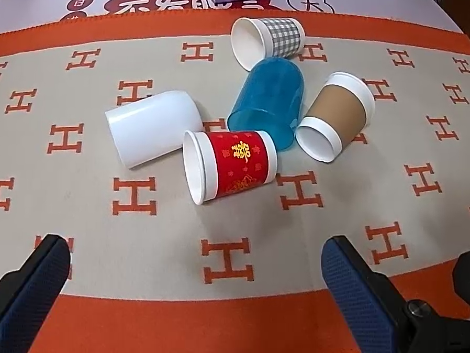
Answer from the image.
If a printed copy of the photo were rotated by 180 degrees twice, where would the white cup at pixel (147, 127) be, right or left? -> left
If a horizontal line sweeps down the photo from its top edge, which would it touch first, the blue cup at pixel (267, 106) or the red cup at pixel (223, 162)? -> the blue cup
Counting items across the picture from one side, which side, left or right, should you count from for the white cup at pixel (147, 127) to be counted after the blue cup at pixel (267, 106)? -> right
